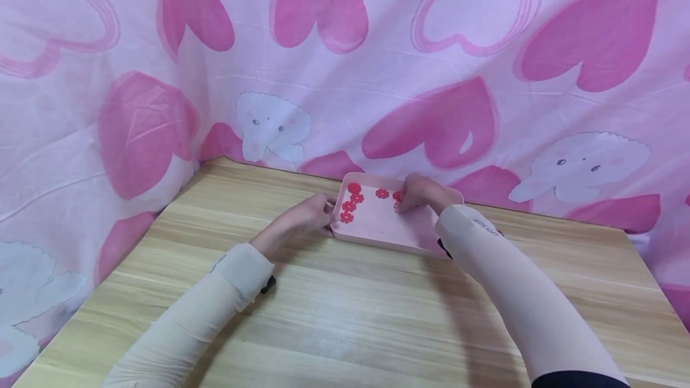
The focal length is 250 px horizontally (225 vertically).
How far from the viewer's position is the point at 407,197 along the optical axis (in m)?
0.491

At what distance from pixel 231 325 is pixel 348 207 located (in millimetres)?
316

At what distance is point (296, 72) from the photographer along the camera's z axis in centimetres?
43.6

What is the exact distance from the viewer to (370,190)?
59.9 cm

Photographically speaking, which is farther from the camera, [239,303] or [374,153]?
[374,153]

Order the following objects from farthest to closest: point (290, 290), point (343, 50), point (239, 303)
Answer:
point (290, 290) → point (343, 50) → point (239, 303)

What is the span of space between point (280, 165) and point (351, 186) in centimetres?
18.0

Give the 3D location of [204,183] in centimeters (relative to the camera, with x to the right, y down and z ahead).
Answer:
(-32.1, -2.5, 57.8)

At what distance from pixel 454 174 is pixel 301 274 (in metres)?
0.395

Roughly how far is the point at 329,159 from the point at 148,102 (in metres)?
0.331

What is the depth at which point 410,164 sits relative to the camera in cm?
55.2

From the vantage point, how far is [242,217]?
53.1 centimetres

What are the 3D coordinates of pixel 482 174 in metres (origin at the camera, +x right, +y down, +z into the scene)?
(0.299, -0.044, 0.541)

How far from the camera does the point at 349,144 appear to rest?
52.0cm

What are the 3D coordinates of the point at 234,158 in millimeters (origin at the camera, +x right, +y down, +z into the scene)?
(-272, -95, 624)

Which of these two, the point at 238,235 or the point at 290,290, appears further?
the point at 238,235

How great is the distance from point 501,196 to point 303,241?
0.453 m

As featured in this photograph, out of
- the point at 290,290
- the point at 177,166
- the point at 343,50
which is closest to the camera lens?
the point at 343,50

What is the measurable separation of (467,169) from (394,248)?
0.800 ft

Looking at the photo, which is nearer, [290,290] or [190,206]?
[290,290]

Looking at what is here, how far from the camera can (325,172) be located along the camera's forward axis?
23.59 inches

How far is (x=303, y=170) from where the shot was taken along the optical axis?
1.993 ft

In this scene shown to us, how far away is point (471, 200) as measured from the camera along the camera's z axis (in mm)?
595
